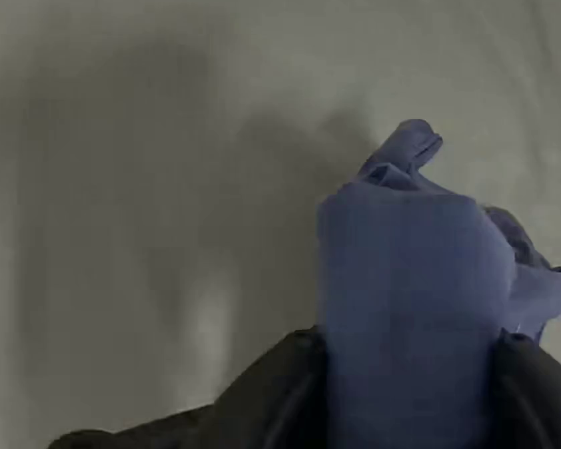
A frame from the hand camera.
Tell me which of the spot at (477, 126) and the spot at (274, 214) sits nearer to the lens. The spot at (274, 214)
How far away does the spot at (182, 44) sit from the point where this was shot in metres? Approximately 0.179 meters
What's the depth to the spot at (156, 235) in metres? Approximately 0.171 meters
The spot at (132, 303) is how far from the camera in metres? Approximately 0.165 meters
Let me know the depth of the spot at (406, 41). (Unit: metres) Approximately 0.227 meters
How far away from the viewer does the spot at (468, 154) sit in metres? Approximately 0.234 meters
